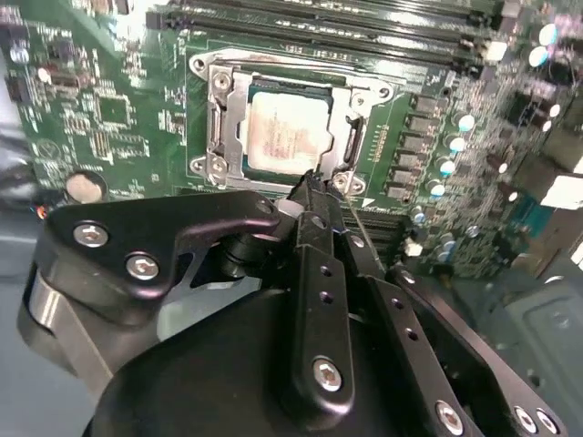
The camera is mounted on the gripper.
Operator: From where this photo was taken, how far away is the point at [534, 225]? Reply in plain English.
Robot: I'd estimate 21.8 cm.
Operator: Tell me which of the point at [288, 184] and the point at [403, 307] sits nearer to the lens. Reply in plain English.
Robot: I'd say the point at [403, 307].
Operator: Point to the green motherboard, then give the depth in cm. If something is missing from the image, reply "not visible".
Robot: [108, 101], 18.8 cm
